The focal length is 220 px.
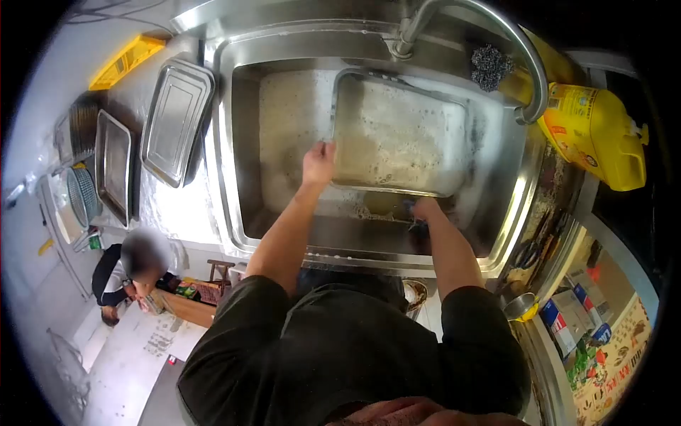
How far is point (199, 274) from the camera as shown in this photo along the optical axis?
5.804ft

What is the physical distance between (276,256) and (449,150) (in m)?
0.514

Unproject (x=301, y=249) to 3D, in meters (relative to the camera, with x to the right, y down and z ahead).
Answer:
(-0.061, 0.056, 0.425)

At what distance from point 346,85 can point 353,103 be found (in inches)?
1.84

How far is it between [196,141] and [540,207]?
0.862m

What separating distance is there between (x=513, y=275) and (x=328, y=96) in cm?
76.1

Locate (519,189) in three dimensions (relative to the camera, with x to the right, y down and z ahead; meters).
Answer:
(0.448, -0.076, 0.380)

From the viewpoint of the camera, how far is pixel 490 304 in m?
0.263

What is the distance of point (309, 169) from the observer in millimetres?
456

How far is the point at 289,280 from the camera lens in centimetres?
37.7

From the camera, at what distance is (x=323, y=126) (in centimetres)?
53.8

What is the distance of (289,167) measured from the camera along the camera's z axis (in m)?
0.602

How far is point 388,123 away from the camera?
1.628 feet

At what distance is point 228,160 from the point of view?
43.3 centimetres

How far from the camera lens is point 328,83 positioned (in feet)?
1.562

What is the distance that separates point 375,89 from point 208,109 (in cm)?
38.7

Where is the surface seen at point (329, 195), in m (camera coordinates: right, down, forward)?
(-0.010, -0.075, 0.641)
